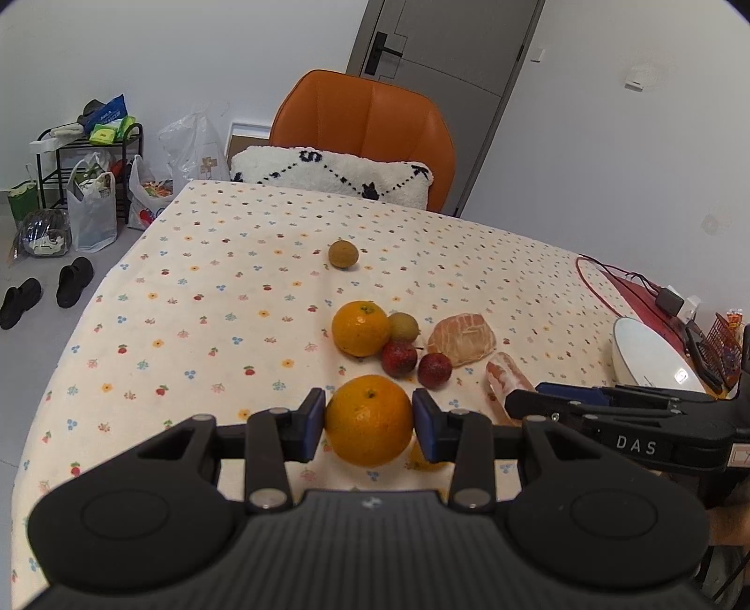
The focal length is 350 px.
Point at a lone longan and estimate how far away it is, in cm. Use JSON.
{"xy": [342, 253], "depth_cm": 31.3}
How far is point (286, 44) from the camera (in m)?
1.26
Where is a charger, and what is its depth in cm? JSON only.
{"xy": [668, 301], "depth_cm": 55.8}
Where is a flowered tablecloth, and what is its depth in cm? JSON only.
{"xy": [211, 282], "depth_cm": 25.7}
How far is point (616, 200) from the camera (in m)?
0.98
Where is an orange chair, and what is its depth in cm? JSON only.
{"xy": [366, 111], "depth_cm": 79.1}
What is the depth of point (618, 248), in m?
0.98
